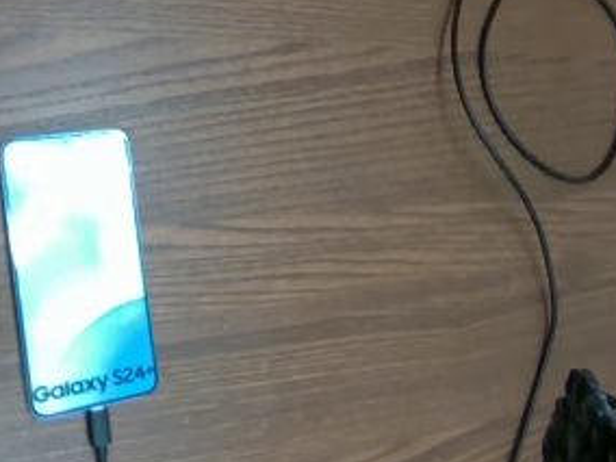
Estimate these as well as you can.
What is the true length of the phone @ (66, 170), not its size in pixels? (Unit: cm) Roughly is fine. 16
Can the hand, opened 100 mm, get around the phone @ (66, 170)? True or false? true
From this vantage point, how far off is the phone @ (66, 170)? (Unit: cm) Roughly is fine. 41
